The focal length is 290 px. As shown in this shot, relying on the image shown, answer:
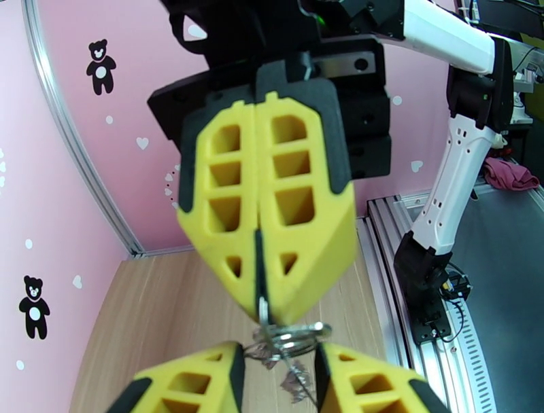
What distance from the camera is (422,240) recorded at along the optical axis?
377 mm

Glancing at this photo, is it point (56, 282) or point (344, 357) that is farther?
point (56, 282)

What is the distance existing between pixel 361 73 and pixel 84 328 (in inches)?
31.35

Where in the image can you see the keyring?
[293,333]

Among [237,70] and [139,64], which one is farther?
[139,64]

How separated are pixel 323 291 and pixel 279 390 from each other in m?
0.418

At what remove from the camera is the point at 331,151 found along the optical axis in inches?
3.01

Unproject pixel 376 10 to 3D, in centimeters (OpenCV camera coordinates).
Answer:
(6.7, -13.9, 14.7)

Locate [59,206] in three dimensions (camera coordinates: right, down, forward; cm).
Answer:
(-57.8, -1.5, 57.5)

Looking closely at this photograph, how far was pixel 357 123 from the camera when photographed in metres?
0.119

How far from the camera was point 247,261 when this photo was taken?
0.237ft

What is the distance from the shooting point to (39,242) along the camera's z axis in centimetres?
49.0

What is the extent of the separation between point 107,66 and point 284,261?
0.708m

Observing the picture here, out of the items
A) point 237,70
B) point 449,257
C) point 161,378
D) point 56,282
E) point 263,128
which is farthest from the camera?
point 56,282

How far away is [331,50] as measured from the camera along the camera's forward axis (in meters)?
0.103

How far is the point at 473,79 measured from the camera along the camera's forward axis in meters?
0.251

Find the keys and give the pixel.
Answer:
[296, 381]

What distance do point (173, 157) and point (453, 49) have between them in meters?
0.638

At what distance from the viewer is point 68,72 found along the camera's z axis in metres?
0.509
